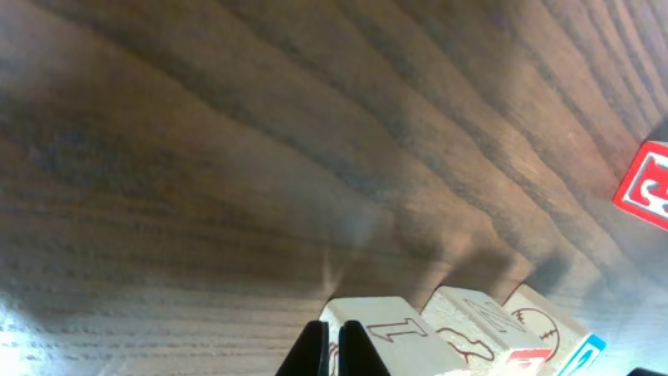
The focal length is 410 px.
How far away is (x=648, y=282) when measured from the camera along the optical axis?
265 millimetres

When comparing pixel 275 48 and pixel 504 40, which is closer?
pixel 275 48

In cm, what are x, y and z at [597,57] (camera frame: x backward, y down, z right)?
(-12.3, -3.9, 7.9)

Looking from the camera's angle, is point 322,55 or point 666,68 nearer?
point 322,55

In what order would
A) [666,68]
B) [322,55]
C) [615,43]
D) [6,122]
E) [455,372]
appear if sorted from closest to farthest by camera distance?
[6,122] → [322,55] → [455,372] → [615,43] → [666,68]

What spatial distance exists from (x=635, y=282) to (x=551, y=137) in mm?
184

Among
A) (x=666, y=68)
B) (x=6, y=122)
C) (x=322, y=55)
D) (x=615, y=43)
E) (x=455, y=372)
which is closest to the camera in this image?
(x=6, y=122)

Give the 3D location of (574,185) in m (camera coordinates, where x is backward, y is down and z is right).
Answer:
(-0.152, -0.001, 0.090)

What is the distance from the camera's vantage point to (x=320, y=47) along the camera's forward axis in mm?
77

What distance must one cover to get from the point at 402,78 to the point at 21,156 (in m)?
0.071

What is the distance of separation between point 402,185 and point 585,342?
0.100m

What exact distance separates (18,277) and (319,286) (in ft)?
0.207

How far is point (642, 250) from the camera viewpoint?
0.229m

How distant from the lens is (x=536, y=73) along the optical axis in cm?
11.2

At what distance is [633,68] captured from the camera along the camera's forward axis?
13.6cm

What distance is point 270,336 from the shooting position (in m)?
0.105

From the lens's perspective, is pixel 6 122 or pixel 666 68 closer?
pixel 6 122

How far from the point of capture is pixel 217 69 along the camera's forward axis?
0.226 feet

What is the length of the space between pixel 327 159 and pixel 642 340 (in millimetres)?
383

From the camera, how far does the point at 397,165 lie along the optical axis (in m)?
0.100

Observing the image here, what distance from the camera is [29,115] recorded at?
58mm

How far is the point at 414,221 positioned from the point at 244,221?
0.165 feet

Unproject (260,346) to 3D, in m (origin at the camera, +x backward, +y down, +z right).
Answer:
(-0.105, 0.041, -0.019)
